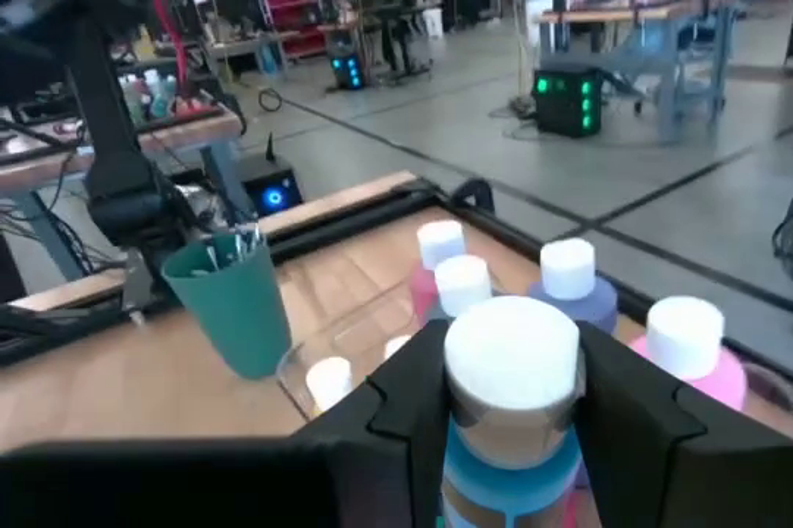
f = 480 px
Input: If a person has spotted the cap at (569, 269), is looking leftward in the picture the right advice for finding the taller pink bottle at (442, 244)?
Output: yes
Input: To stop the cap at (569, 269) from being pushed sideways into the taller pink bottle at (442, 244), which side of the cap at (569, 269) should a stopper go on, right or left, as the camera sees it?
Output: left
